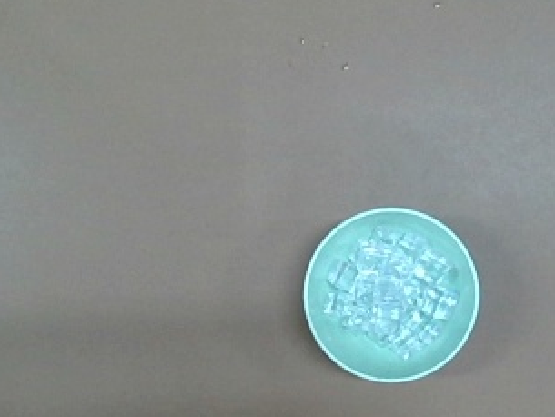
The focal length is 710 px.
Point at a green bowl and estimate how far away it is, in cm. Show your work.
Pixel: (363, 357)
Endpoints: (304, 294), (479, 294)
Size in pixels = 479 - 304 = 175 px
Actual size ~ 13.7 cm
Distance from the camera = focal length * actual size / size in pixels = 710 * 13.7 / 175 = 55.6 cm
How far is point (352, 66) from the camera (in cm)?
57.0
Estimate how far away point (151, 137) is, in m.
0.577
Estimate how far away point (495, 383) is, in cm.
60.1
